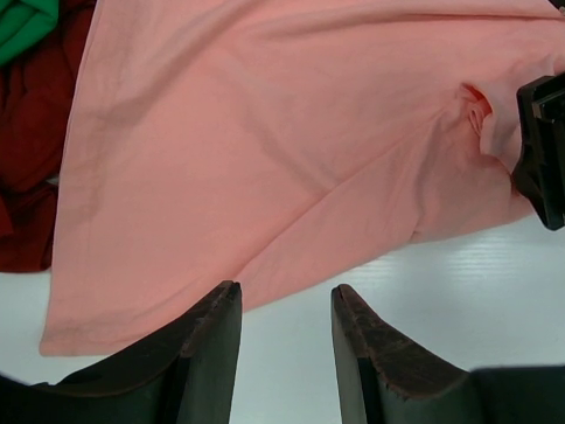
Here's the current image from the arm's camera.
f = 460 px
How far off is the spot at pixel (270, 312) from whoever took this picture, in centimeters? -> 36 cm.
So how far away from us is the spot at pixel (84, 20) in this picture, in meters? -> 0.35 m.
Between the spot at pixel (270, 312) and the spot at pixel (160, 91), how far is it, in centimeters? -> 20 cm.
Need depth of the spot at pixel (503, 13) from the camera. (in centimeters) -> 41 cm.
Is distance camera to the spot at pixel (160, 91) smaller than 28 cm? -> No.
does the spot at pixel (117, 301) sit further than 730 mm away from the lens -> No.
